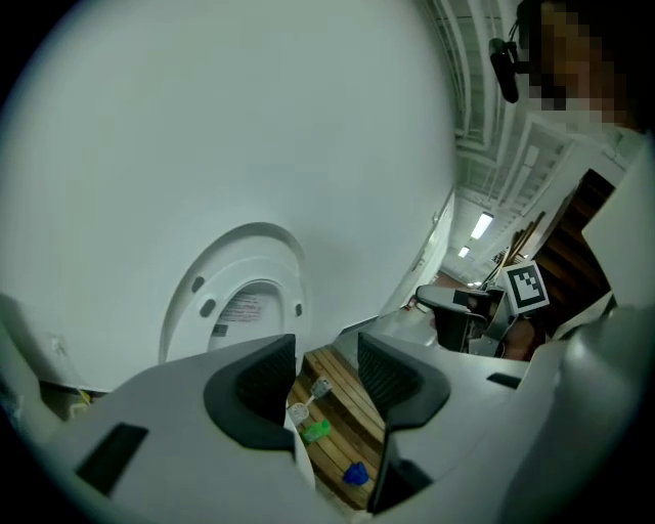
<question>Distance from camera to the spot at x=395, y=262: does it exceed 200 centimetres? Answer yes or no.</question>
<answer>No.</answer>
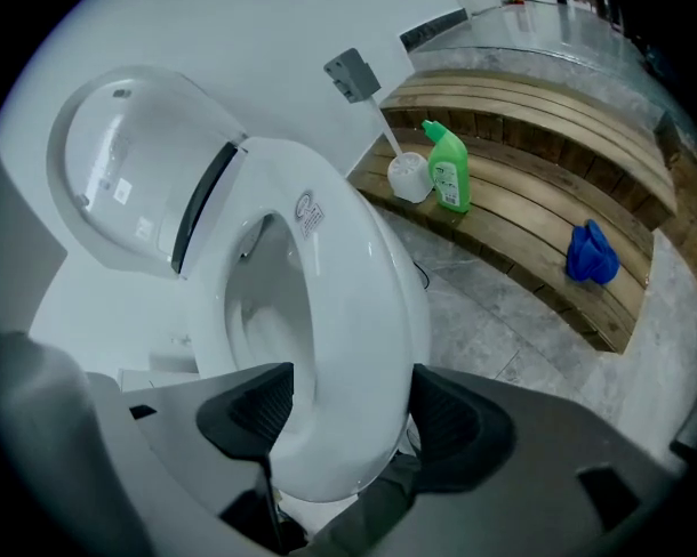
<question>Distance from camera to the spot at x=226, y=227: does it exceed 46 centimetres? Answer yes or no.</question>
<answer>No.</answer>
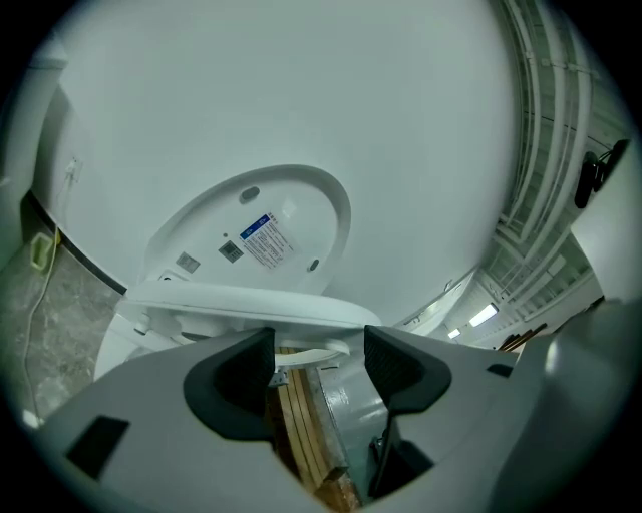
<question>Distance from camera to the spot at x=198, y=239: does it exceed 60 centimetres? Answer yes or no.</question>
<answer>No.</answer>
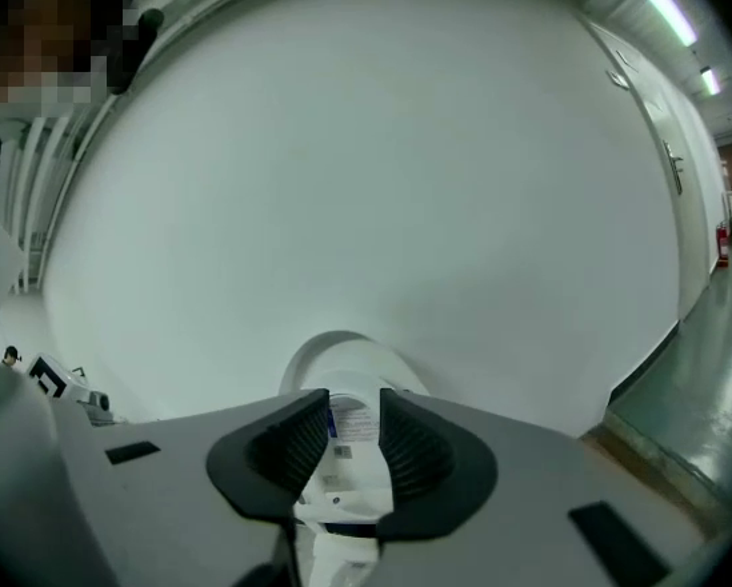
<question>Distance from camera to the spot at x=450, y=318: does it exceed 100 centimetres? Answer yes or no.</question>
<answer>No.</answer>
